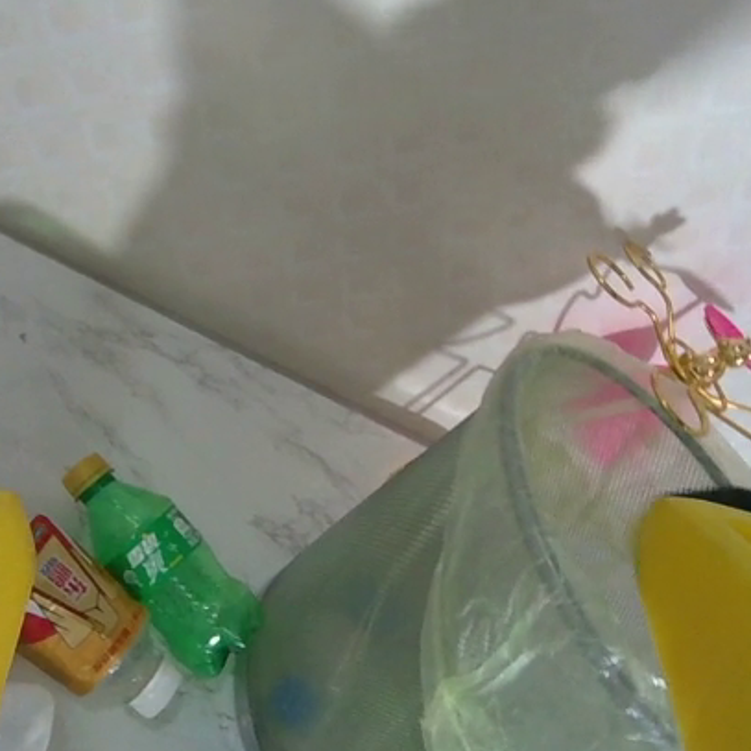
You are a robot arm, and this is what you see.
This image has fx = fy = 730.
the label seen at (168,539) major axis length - 52 millimeters
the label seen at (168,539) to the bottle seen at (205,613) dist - 52 millimeters
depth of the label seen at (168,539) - 456 millimeters
